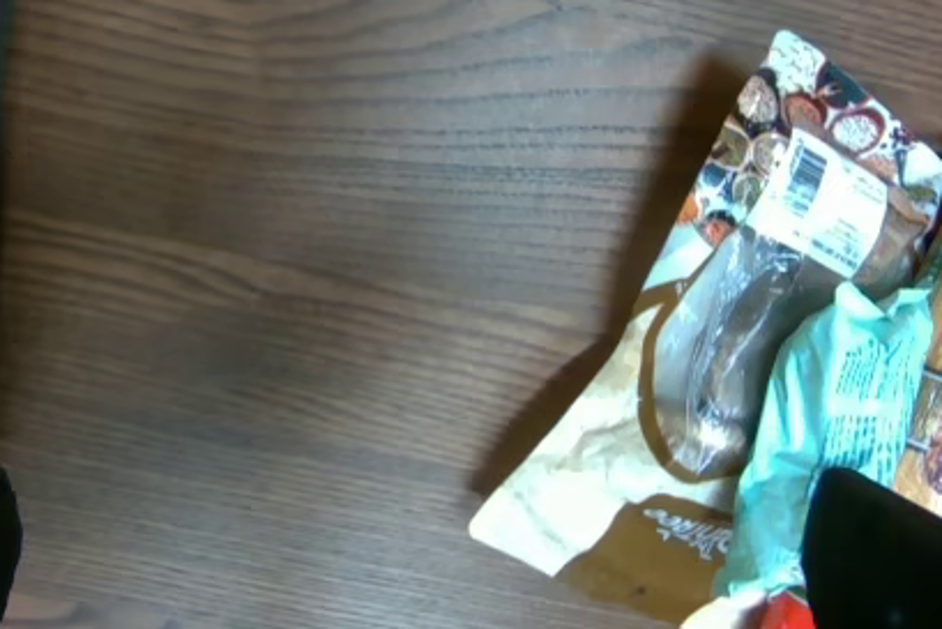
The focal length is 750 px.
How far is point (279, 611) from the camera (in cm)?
32.2
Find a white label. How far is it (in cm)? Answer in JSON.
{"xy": [821, 206], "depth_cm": 26.9}
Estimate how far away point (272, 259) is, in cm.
30.2
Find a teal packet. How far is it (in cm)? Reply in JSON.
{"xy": [851, 358], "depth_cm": 26.2}
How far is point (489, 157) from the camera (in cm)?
30.1
